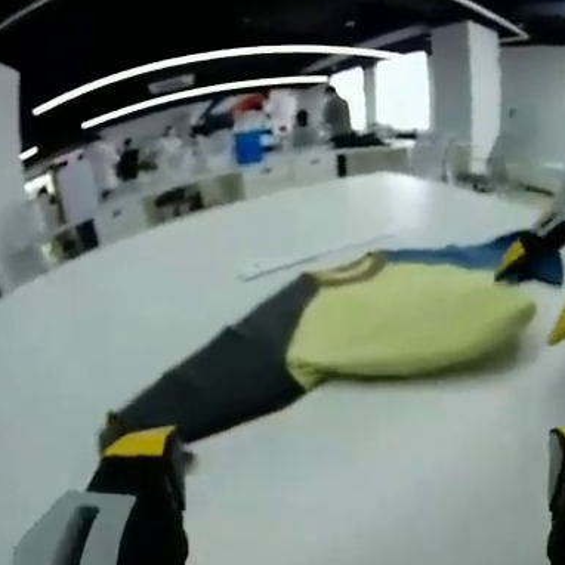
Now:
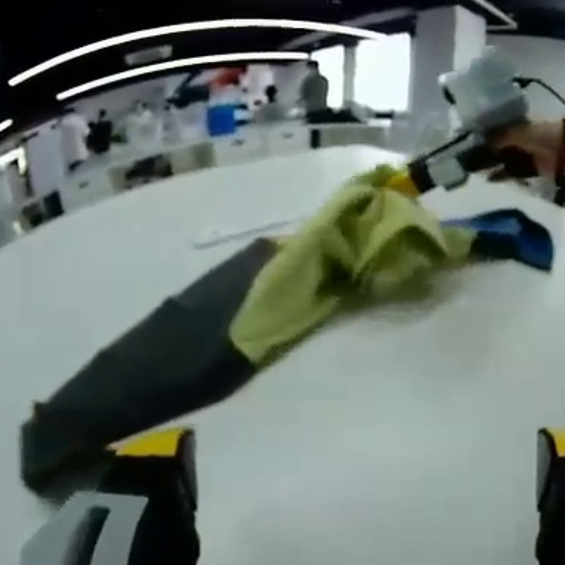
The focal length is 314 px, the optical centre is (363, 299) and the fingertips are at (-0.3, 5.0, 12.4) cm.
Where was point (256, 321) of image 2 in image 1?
[307, 348]
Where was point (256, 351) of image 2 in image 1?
[307, 375]
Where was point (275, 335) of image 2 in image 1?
[325, 361]
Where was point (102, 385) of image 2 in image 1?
[170, 403]
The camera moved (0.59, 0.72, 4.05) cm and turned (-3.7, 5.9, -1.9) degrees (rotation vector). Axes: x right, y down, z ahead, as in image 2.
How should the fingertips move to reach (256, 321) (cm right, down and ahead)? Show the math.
Match in image 1: (307, 348)
Lens distortion: too large to triangulate
Estimated depth: about 22.9 cm
Right of the camera: about -8.1 cm
Down from the camera: about 1.7 cm
Offset = (right, down, depth) - fingertips = (-8.1, 1.7, 22.9) - (-0.3, 5.0, 12.4) = (-7.8, -3.3, 10.5) cm
If I closed now, would that point be between the fingertips? no
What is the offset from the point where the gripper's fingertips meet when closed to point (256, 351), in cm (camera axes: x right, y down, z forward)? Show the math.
Match in image 1: (307, 375)
Lens distortion: too large to triangulate
Estimated depth: about 21.5 cm
Right of the camera: about -7.7 cm
Down from the camera: about 3.8 cm
Offset = (right, down, depth) - fingertips = (-7.7, 3.8, 21.5) - (-0.3, 5.0, 12.4) = (-7.4, -1.2, 9.1) cm
If I closed now, would that point be between the fingertips? no
